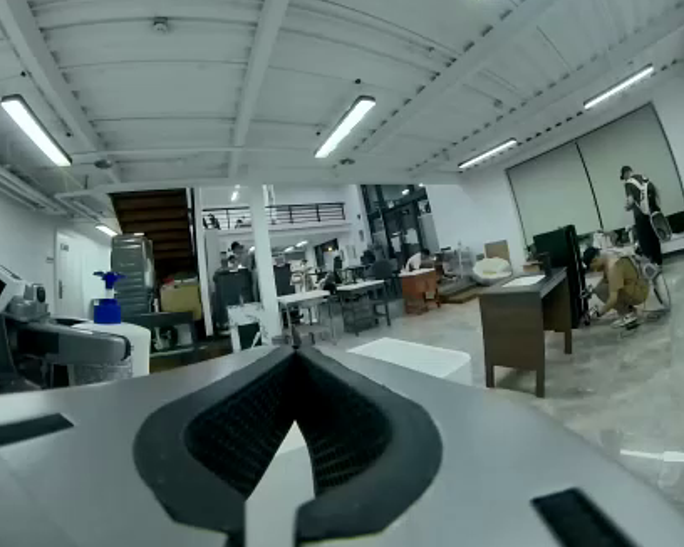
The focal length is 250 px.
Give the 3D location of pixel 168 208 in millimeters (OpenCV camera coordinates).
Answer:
(-3062, -1062, 3732)

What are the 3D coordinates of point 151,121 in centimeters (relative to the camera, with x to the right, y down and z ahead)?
(-201.8, -157.6, 191.6)

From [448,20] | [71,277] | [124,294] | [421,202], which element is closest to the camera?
[448,20]

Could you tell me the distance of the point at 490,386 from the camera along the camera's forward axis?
192.6 centimetres

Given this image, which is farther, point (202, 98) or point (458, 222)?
point (458, 222)

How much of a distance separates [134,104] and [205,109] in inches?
29.07

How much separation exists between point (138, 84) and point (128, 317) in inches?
101.78

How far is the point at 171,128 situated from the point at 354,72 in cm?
213.0

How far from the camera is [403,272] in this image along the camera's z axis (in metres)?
5.043

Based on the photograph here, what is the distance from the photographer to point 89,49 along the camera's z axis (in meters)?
0.813

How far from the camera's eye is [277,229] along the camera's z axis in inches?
213.09

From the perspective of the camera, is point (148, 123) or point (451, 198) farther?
point (451, 198)

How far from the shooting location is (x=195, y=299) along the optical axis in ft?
10.564

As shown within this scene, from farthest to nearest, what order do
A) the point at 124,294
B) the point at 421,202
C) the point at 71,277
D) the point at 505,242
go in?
the point at 421,202
the point at 505,242
the point at 71,277
the point at 124,294

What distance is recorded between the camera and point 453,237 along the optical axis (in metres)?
6.417

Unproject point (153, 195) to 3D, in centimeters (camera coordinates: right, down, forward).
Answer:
(-320.7, -124.0, 344.3)

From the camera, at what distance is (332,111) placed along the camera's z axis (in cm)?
262.0

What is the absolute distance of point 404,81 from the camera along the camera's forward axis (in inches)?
88.56

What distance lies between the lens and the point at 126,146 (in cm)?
217.8

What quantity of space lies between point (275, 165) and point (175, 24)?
9.411 ft

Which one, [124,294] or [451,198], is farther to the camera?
[451,198]

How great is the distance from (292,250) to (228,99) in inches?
154.02

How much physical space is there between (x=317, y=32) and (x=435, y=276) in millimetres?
4525
